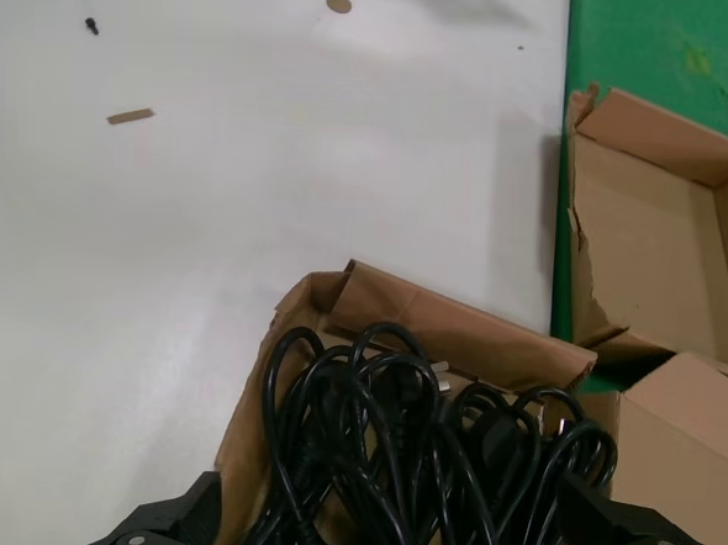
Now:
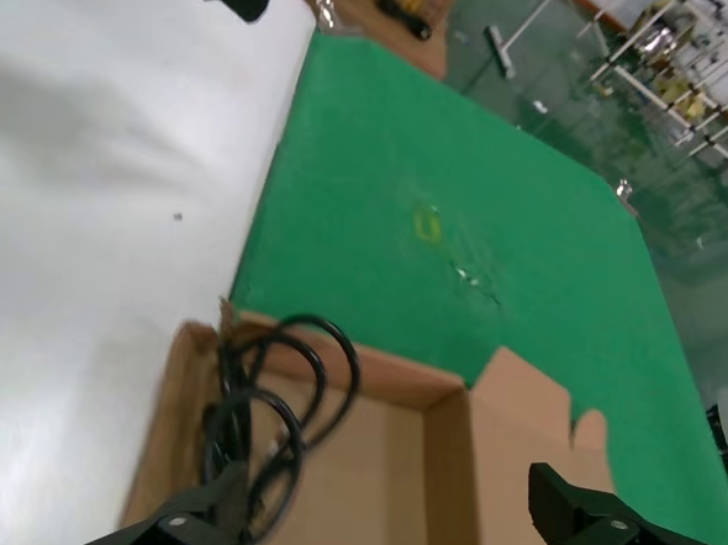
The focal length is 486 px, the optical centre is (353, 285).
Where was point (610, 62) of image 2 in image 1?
out of view
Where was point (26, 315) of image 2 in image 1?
[458, 97]
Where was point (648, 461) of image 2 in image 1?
out of view
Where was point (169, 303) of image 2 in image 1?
[532, 99]
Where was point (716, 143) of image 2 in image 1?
out of view
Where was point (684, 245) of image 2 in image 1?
out of view
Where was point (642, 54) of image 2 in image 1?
out of view
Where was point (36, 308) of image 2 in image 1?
[462, 94]
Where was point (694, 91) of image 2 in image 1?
out of view
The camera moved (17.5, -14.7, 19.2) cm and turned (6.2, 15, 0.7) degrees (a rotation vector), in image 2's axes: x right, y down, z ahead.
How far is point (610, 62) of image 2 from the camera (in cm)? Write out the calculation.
Match in image 1: out of view, so can't triangulate
Depth by eye ~ 390.5 cm
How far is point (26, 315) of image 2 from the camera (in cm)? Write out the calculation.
Match in image 1: (458, 97)
Lens distortion: small
Corrected for the turn = (458, 97) rotated by (-6.2, -15, -0.7) degrees = (326, 158)
Shift in x = 326 - 26 = 300 px
Pixels from centre = 326 - 353 = -27 px
Depth = (focal length * move right - pixels from centre * move ahead) / shift = (486 * 17.5 - (-27) * 19.2) / 300 = (8505 - (-518.4)) / 300 = 9023.4 / 300 = 30.1 cm
